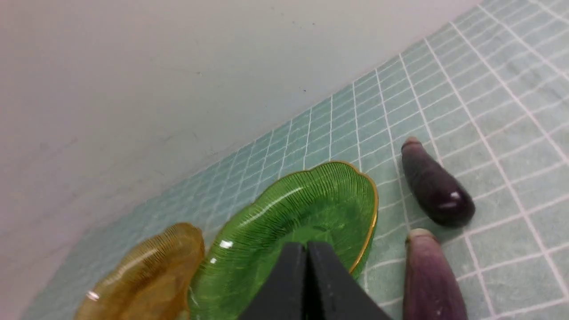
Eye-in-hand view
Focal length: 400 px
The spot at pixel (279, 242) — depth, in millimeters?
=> roughly 508 mm
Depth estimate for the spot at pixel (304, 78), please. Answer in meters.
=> roughly 0.778 m
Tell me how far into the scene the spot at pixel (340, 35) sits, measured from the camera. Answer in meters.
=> roughly 0.727 m
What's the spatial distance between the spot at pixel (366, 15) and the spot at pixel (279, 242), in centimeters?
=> roughly 43.3 cm
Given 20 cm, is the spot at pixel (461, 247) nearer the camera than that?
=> no
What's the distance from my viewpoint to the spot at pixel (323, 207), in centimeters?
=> roughly 50.6 cm
